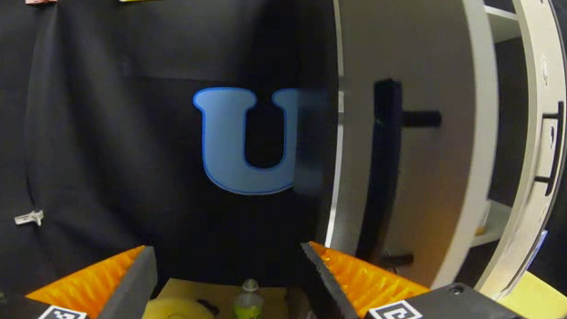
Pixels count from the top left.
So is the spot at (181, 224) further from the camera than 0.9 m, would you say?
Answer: no
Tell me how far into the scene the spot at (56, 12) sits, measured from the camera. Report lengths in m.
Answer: That's 0.533 m.
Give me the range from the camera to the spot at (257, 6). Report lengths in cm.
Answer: Estimated at 64.3 cm.
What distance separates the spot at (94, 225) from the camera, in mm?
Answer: Roughly 667 mm.
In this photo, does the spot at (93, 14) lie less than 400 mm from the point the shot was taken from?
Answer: no
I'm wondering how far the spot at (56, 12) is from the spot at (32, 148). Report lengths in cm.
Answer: ~46.1 cm
